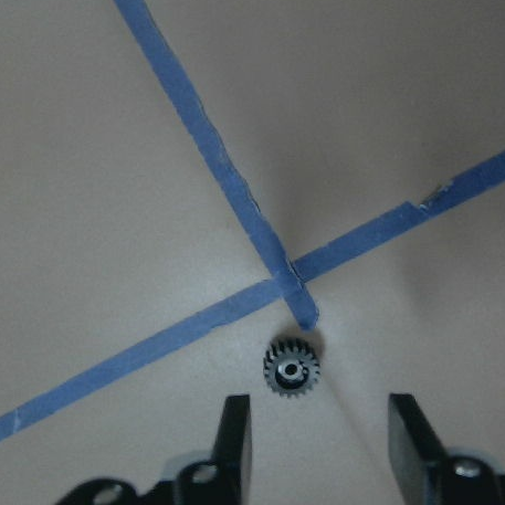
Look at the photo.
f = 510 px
Seen from the wrist camera, the bearing gear is offset from the fingertips by 7 millimetres left.
